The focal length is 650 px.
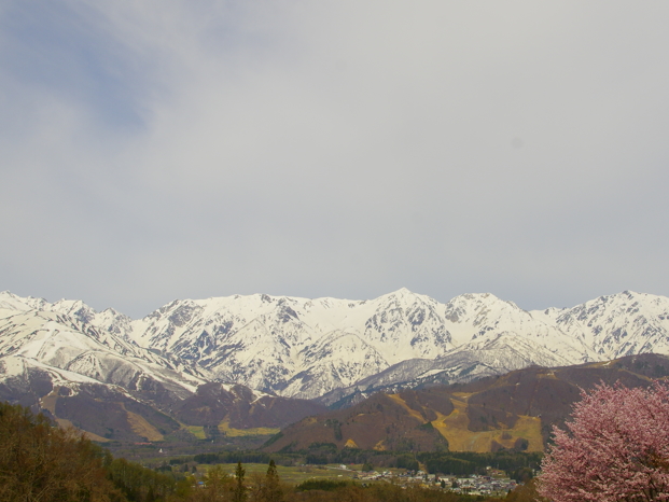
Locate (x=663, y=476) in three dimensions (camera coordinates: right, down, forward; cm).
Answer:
(1530, 1053, 2808)

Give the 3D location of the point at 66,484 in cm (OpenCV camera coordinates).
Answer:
(-2887, 2561, 7321)

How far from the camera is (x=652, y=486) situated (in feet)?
95.7

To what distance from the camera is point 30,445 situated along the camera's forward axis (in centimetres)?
7710

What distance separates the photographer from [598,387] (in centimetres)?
3602

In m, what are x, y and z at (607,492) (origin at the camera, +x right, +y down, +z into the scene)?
(13.16, 11.70, 29.39)

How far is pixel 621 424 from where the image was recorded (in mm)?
31004

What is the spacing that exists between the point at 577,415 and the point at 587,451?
10.1ft

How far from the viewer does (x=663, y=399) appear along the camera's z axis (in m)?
32.9

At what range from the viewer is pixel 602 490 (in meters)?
29.9

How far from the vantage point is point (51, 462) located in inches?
2892

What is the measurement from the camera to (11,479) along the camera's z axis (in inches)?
2831

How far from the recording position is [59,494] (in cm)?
7304

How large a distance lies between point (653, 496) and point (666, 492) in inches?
41.2

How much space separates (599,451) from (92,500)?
70.1 metres

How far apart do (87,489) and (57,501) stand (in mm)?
6869
